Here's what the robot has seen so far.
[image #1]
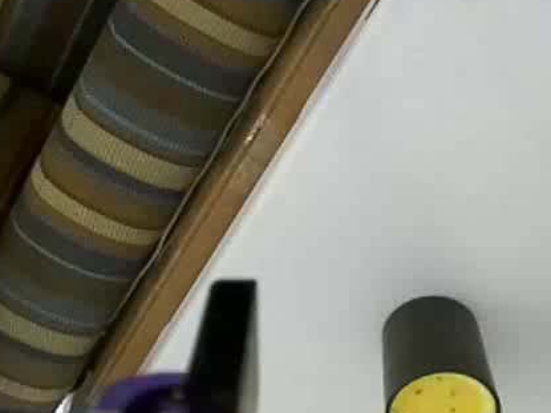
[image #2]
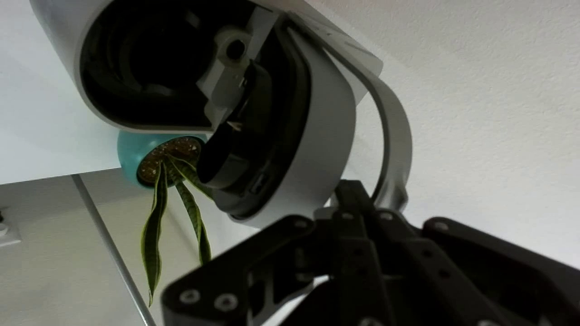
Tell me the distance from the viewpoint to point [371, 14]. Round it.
61cm
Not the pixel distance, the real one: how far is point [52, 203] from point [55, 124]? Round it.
75cm
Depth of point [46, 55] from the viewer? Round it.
42cm
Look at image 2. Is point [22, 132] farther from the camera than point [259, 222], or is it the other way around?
point [22, 132]
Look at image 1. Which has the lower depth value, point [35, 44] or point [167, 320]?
point [167, 320]
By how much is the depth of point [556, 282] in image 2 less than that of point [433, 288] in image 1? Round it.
72cm
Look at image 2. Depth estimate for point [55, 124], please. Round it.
50cm
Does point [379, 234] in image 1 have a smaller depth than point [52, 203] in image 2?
yes
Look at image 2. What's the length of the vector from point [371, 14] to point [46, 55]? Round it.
51cm
